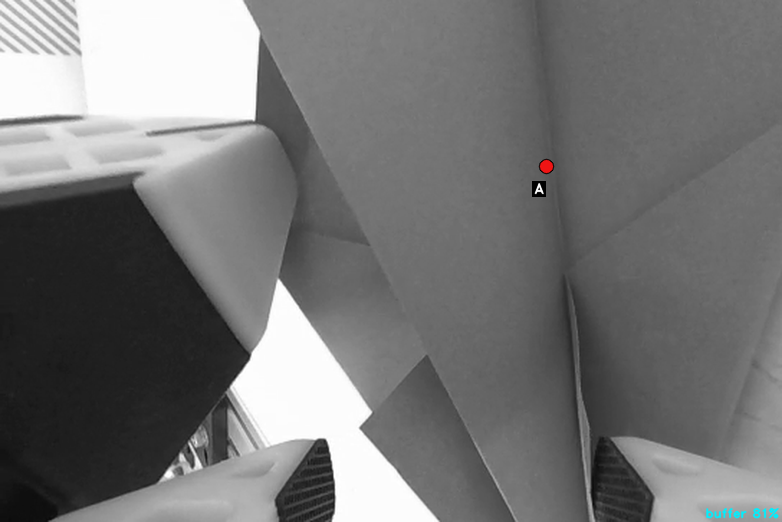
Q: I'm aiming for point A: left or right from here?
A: Right.
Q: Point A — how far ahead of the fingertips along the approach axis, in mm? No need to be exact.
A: Approximately 34 millimeters.
